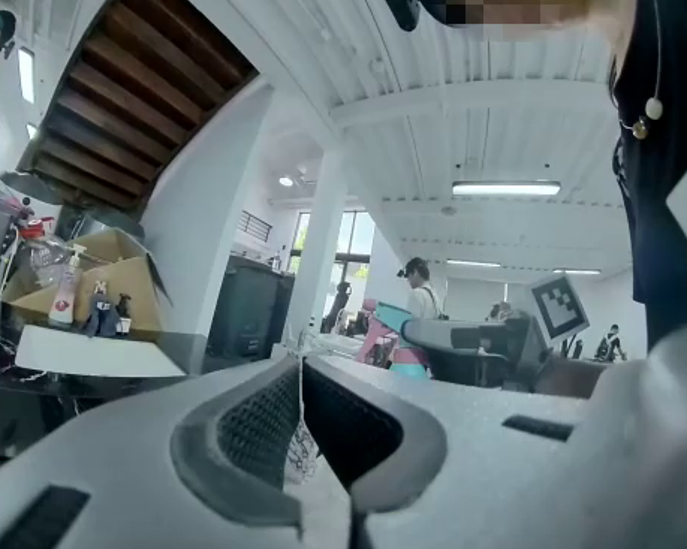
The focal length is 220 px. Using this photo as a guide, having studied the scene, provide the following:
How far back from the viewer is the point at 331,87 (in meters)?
1.57

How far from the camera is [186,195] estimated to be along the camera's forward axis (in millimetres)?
1494

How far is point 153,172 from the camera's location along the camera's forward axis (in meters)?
1.60

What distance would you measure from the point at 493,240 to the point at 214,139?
15.460 ft

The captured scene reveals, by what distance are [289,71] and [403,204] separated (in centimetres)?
258.7

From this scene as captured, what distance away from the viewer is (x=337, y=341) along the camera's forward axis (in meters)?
1.96

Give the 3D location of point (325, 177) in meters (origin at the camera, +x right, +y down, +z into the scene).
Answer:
(-0.149, -0.928, 2.032)

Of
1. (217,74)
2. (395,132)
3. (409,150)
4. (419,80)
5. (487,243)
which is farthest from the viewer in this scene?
(487,243)

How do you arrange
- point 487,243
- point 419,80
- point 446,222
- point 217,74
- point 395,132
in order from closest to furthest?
point 217,74 < point 419,80 < point 395,132 < point 446,222 < point 487,243

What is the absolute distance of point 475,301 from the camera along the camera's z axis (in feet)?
16.18

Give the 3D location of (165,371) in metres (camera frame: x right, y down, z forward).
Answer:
(-0.454, 0.276, 0.464)

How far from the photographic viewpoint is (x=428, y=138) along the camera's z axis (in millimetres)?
2050

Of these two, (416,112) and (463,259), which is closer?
(416,112)

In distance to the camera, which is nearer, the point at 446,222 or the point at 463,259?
the point at 446,222

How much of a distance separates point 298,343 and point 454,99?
6.967 ft

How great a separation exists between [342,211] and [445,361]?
6.431ft

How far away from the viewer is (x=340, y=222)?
80.84 inches

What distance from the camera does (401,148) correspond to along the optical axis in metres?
2.28

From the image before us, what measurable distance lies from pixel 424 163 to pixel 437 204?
906mm

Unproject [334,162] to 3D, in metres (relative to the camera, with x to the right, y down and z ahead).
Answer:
(-0.057, -1.083, 2.030)

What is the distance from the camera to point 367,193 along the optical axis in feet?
9.61

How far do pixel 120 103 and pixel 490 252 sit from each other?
572.8 cm

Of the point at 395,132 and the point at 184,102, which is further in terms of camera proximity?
the point at 395,132
